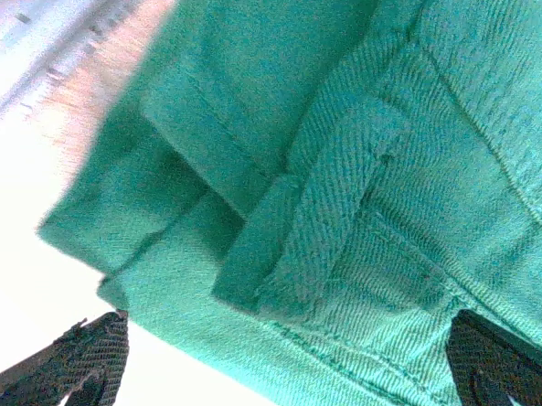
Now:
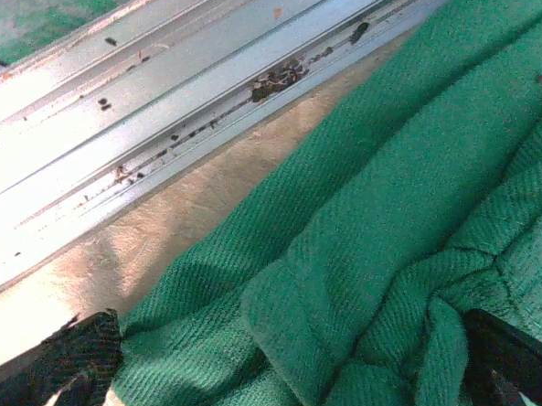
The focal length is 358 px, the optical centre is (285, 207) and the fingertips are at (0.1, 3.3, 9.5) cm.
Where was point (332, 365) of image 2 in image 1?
[261, 175]
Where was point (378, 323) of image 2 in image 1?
[300, 131]
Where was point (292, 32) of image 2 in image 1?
out of view
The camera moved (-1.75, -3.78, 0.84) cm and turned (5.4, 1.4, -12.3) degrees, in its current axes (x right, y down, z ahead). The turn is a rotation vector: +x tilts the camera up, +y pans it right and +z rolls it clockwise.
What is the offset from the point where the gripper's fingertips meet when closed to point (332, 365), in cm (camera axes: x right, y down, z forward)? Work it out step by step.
Match in image 1: (261, 175)
Lens distortion: small
With the camera's turn undone = (261, 175) rotated by (-5.4, -1.4, 12.3) degrees = (256, 203)
Shift in y = 203 - 365 = -162 px
Pixels from centre = 203 - 207 = -4 px
Depth = (focal length * move down - pixels from centre * move ahead) / shift = (358 * (-3.78) - (-4) * 0.84) / (-162) = (-1353.24 - (-3.36)) / (-162) = -1349.88 / (-162) = 8.3 cm
Right of the camera = (x - centre x) * depth / focal length = (332 - 285) * 8.3 / 358 = 1.1 cm
Down from the camera = (y - centre y) * depth / focal length = (365 - 207) * 8.3 / 358 = 3.7 cm
Offset = (right, down, depth) - fingertips = (1.1, 3.7, 8.3) - (0.1, 3.3, 9.5) = (1.0, 0.4, -1.2) cm
Would the fingertips close on that exact spot? yes
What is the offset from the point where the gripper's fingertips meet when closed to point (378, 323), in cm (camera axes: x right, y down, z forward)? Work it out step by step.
Match in image 1: (300, 131)
Lens distortion: small
With the camera's turn undone = (300, 131) rotated by (-5.4, -1.4, 12.3) degrees = (303, 169)
Shift in y = 169 - 323 = -154 px
Pixels from centre = 169 - 207 = -38 px
Depth = (focal length * move down - pixels from centre * move ahead) / shift = (358 * (-3.78) - (-38) * 0.84) / (-154) = (-1353.24 - (-31.92)) / (-154) = -1321.32 / (-154) = 8.6 cm
Right of the camera = (x - centre x) * depth / focal length = (378 - 285) * 8.6 / 358 = 2.2 cm
Down from the camera = (y - centre y) * depth / focal length = (323 - 207) * 8.6 / 358 = 2.8 cm
Offset = (right, down, depth) - fingertips = (2.2, 2.8, 8.6) - (0.1, 3.3, 9.5) = (2.1, -0.5, -0.9) cm
Would the fingertips close on that exact spot? maybe
